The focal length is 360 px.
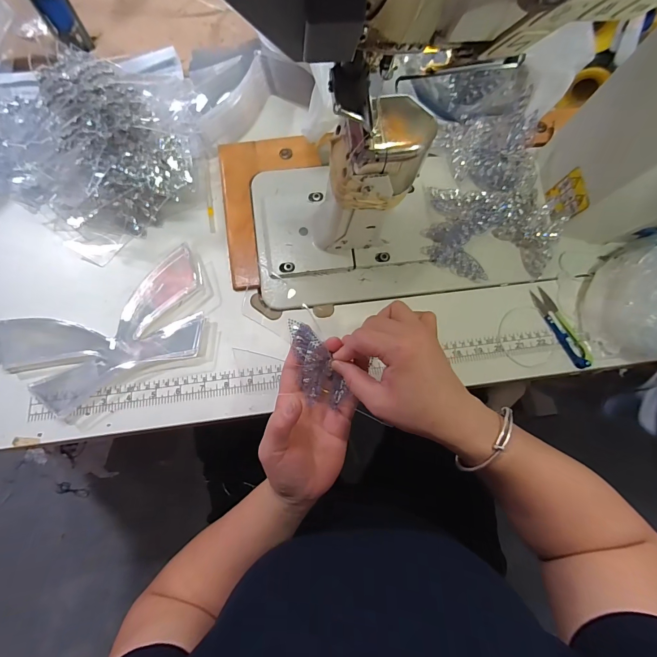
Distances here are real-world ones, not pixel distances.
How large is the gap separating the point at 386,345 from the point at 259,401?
0.584 feet

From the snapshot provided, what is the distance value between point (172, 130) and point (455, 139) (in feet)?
1.12

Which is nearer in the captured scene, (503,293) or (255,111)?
(503,293)

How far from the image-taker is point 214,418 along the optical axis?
378mm

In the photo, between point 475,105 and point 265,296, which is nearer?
point 265,296

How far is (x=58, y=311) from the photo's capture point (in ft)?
1.31

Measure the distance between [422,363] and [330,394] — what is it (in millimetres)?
101

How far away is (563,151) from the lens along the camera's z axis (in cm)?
41.6

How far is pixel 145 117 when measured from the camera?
0.39 meters

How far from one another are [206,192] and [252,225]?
86 millimetres

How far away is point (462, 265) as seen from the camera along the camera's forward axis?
1.396 feet

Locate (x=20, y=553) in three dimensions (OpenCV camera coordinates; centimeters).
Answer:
(-82.9, 60.6, 95.9)

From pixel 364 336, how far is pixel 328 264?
0.538 ft

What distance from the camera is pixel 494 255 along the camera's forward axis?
0.47 metres

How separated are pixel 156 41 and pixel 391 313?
584mm

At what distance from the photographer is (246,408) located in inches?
15.01

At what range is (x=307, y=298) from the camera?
0.42 metres

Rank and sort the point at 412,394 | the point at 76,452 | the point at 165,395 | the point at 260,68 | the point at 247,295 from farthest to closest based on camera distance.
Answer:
the point at 76,452, the point at 260,68, the point at 247,295, the point at 165,395, the point at 412,394

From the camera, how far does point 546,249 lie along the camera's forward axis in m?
0.42

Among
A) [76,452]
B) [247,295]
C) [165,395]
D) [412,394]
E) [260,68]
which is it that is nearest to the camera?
[412,394]

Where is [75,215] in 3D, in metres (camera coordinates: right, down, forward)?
(-0.305, -0.136, 0.430)

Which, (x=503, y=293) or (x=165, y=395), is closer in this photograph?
(x=165, y=395)

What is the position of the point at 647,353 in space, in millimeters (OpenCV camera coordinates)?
(341, 27, 381)
